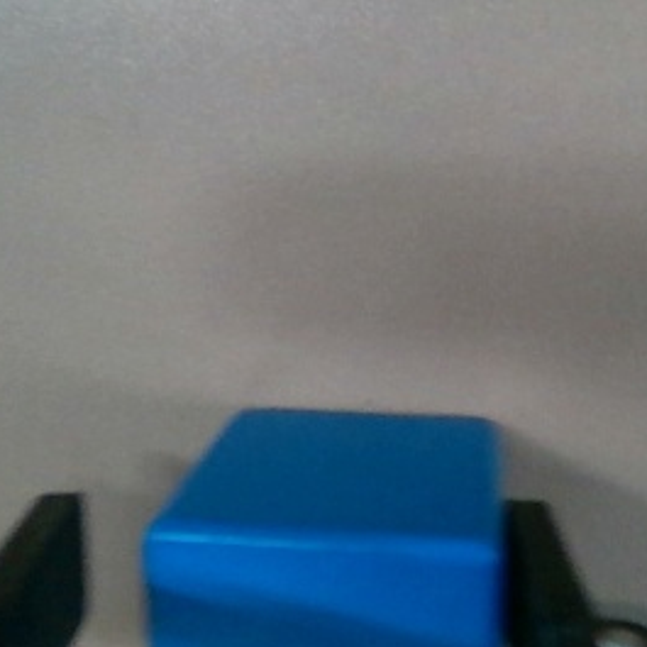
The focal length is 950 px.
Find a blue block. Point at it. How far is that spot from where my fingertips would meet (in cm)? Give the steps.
Where the fingertips would meet: at (300, 540), depth ≈ 16.4 cm
Blue block: at (325, 557), depth ≈ 12.7 cm
Forward = object depth − fingertip depth = 12.7 − 16.4 = -3.7 cm
Right of the fingertips ≈ 0.6 cm
Down from the fingertips ≈ -1.1 cm
Distance = √(forward² + right² + down²) = √((-3.7)² + 0.6² + (-1.1)²) = 3.9 cm
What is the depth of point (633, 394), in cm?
16.6
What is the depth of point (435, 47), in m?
0.163
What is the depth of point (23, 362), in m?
0.179
